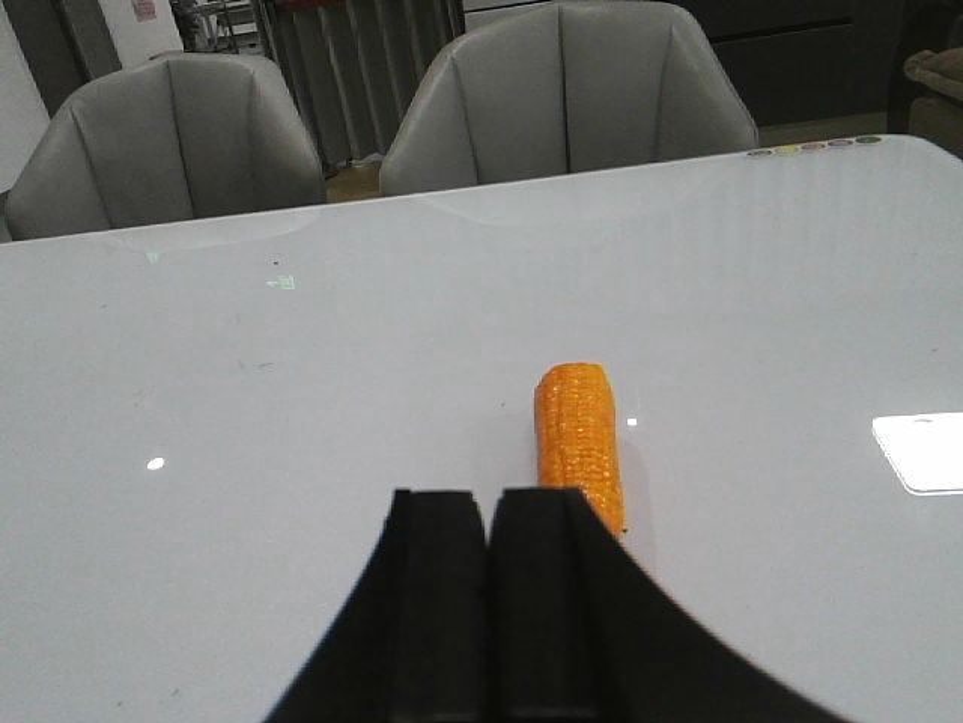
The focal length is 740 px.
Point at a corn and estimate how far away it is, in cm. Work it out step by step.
Location: (580, 439)
Edges: (537, 456), (619, 448)
Apparent size = sqrt((619 - 537)**2 + (456 - 448)**2) = 82 px
Physical size ~ 4.0 cm
Distance = focal length * physical size / apparent size = 740 * 4.0 / 82 = 36.1 cm
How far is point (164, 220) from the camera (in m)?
1.210
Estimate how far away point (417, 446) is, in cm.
43.6
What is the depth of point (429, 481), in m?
0.406
